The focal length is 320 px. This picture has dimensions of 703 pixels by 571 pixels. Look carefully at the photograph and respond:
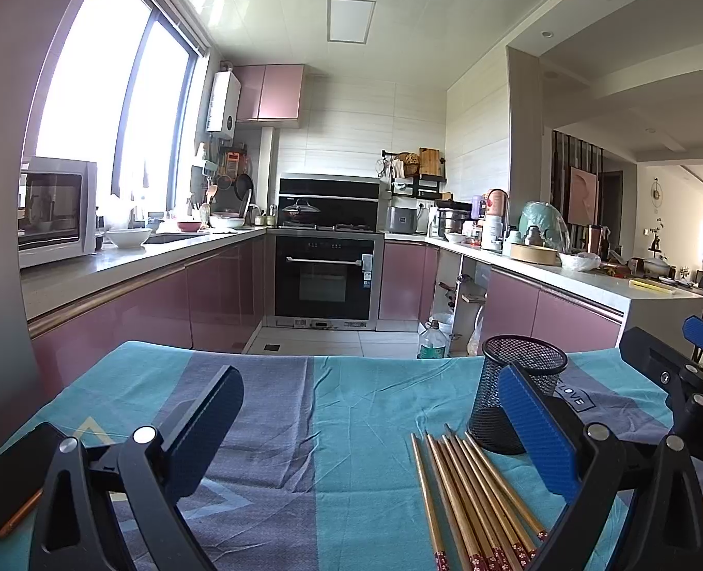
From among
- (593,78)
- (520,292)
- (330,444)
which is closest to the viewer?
(330,444)

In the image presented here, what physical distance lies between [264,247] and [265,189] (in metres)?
0.73

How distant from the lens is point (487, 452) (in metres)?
0.26

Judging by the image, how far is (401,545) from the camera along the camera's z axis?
0.17m

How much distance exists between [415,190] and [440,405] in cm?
286.2

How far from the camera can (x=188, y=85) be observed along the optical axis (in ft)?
6.19

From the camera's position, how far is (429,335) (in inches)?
74.87

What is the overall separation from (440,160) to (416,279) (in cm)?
128.1

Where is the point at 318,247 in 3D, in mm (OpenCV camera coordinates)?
(-261, -298, 2468)

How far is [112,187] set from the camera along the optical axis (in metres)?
1.32

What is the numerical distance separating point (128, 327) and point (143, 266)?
0.17 meters

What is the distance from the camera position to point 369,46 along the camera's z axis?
2010mm

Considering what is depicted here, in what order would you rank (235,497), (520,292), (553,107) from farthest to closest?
(553,107), (520,292), (235,497)

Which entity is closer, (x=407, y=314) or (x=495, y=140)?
(x=495, y=140)

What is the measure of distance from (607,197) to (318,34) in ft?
13.50

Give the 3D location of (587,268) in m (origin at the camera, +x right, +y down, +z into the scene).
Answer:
(0.920, -0.060, 0.990)

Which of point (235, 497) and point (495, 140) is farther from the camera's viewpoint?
point (495, 140)

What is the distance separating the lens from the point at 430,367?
1.435 feet

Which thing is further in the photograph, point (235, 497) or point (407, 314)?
point (407, 314)

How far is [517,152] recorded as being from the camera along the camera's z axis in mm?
1705

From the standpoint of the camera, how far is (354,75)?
102.04 inches

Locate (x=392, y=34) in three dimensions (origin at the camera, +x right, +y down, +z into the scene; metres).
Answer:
(0.270, -1.847, 1.795)

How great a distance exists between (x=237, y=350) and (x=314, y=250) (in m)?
1.03
